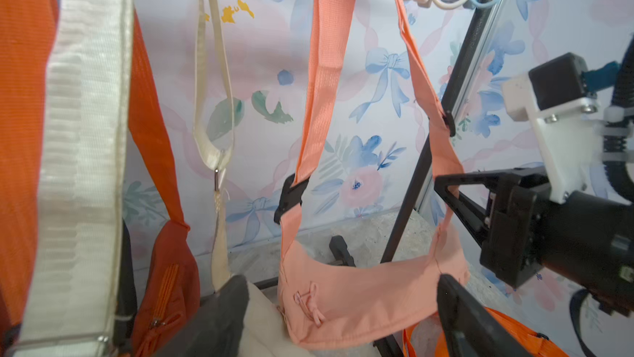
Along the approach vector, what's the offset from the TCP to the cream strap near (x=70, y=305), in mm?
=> 5 millimetres.
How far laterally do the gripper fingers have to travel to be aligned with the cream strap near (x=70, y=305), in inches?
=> 4.9 inches left.
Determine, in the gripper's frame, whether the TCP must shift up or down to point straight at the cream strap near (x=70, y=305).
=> Down.
